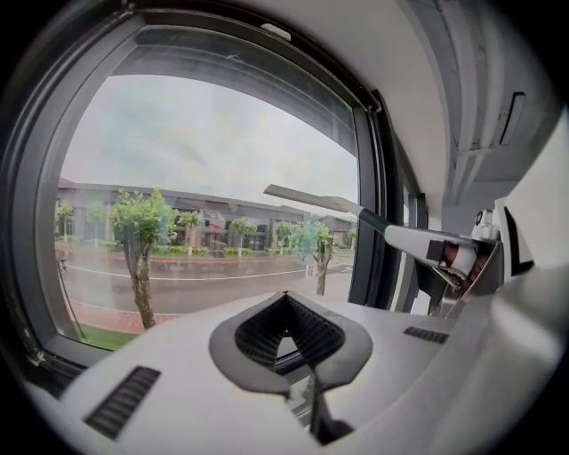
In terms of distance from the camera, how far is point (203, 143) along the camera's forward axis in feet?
0.644

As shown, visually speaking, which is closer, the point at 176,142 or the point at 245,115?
the point at 176,142

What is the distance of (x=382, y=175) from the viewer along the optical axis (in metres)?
0.337

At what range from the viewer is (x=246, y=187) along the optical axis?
24.9cm

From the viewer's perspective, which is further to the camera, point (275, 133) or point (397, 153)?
point (397, 153)

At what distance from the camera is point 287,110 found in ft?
0.888

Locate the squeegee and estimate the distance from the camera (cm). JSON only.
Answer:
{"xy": [337, 207], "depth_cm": 23.4}

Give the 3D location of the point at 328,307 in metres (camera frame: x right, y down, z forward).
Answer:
(0.028, 0.052, 0.076)

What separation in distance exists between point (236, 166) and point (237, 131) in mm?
76

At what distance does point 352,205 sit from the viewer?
0.208 m

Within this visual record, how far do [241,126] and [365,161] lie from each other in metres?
0.386

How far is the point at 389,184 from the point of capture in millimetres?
341

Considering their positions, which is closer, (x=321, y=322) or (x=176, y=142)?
(x=321, y=322)

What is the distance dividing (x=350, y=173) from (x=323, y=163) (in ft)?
0.406

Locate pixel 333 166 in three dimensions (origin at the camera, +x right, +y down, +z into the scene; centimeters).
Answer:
(14.3, -17.6, 36.0)

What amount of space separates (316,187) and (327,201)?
11.1 cm

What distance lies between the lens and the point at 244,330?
6.0 centimetres

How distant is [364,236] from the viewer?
0.380 m
